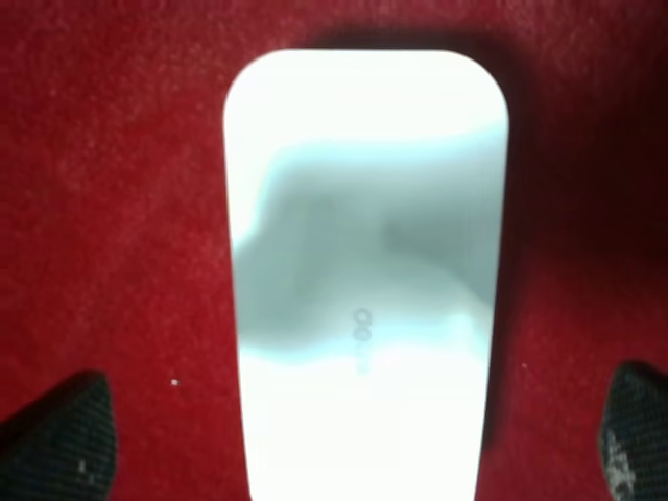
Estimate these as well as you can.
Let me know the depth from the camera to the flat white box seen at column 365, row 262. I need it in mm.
146

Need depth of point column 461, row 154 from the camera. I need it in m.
0.137

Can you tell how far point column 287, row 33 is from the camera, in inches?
6.1

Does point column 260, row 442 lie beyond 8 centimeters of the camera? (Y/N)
Y

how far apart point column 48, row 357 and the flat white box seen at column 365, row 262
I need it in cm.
11.0

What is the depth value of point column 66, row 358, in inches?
7.6

